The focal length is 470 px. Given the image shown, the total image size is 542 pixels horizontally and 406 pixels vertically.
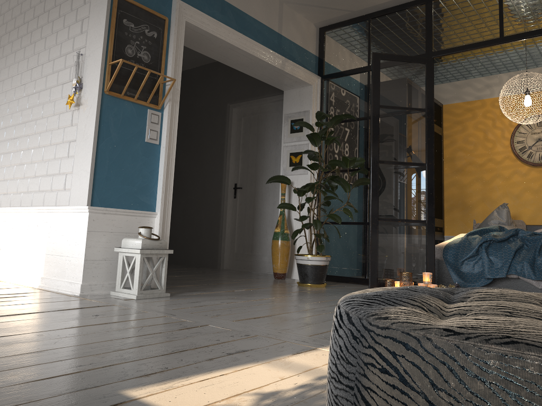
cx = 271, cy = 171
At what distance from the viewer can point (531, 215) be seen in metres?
6.36

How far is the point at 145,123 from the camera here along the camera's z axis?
361 centimetres

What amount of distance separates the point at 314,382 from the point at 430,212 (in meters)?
3.39

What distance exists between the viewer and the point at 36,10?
4137 millimetres

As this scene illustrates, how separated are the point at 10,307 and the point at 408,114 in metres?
3.70

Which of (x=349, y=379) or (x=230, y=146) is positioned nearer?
(x=349, y=379)

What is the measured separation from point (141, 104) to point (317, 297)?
200 cm

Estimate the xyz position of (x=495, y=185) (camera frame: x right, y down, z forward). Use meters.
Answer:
(3.20, 0.20, 6.69)

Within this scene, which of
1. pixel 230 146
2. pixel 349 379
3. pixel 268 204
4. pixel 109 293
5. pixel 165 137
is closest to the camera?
pixel 349 379

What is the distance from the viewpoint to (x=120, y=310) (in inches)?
102

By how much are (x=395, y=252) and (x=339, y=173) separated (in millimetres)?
1027

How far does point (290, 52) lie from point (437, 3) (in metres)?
1.59

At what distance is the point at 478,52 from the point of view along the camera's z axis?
6.13 meters

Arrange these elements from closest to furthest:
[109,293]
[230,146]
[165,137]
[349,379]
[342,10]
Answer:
[349,379], [109,293], [165,137], [342,10], [230,146]

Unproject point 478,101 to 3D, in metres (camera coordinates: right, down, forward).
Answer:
(3.11, -1.04, 7.00)

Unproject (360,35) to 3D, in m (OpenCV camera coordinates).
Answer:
(1.02, -1.55, 5.32)

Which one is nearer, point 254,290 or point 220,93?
point 254,290

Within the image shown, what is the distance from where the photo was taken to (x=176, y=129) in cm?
381

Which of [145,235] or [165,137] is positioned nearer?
[145,235]

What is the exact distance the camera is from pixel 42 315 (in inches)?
92.9

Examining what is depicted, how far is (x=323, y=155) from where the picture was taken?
17.7 ft

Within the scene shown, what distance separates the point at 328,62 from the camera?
18.2 ft

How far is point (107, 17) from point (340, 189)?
298cm
